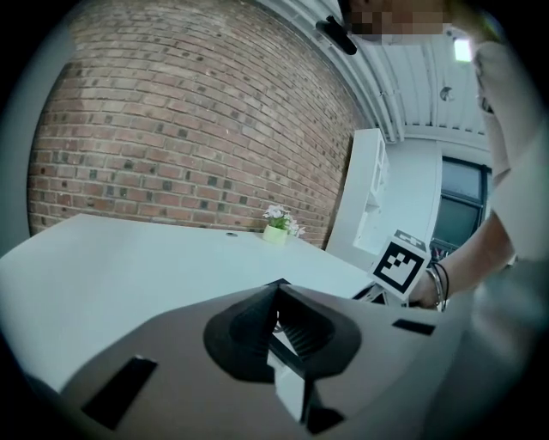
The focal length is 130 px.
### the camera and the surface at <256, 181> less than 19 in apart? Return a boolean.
false

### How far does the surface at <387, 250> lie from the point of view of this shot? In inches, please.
5.2 in

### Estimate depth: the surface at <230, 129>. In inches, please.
21.2 in

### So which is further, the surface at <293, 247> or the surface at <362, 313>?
the surface at <293, 247>

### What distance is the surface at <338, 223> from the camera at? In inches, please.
46.3 in

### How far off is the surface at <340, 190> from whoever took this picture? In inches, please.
49.5 in

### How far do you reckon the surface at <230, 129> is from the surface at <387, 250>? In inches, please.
28.6 in

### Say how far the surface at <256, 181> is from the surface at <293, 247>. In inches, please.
16.3 in

